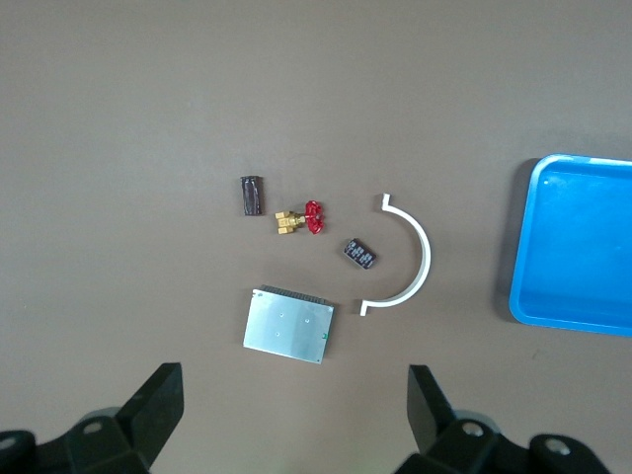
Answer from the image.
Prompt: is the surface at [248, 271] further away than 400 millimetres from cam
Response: yes

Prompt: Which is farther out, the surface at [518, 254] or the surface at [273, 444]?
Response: the surface at [273, 444]

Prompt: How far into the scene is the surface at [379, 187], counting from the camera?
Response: about 611 millimetres

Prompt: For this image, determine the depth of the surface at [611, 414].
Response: about 635 millimetres

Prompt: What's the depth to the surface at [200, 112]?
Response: about 612 millimetres

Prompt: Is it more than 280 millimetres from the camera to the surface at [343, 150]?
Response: yes

